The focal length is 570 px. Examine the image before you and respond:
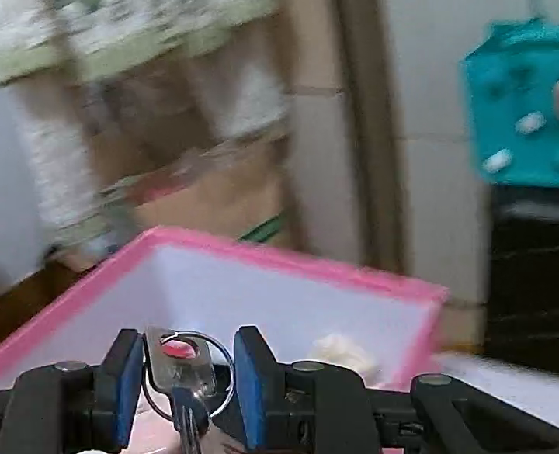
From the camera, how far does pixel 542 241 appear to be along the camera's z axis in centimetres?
79.0

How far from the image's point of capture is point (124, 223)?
131.7 centimetres

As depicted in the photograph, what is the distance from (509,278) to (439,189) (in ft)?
0.98

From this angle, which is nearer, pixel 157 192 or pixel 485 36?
pixel 485 36

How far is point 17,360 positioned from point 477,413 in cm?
29.7

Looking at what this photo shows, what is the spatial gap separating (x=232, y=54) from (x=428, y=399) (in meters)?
1.19

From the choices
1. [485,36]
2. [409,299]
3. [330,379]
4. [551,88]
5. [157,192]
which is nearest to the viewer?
[330,379]

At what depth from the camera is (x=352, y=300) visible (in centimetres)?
32.8

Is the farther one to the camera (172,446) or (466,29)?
(466,29)

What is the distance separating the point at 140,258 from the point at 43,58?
0.59 meters

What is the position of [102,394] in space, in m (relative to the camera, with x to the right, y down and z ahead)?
(-0.030, 0.029, 0.093)

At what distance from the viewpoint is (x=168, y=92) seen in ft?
4.67

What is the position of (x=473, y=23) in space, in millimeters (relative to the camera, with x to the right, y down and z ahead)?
(336, -335, 897)

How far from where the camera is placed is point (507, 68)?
2.407 feet

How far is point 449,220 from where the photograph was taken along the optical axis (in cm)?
112.0

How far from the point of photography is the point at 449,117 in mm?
1009

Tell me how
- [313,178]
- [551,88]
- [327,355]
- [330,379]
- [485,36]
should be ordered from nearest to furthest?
1. [330,379]
2. [327,355]
3. [551,88]
4. [485,36]
5. [313,178]

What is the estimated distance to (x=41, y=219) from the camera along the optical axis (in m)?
1.62

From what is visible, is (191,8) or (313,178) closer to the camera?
(191,8)

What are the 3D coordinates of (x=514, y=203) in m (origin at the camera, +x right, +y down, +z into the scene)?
(0.349, -0.032, 0.806)

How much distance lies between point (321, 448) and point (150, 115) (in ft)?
4.91

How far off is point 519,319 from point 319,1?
0.73 m

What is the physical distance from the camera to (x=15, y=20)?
2.619 ft
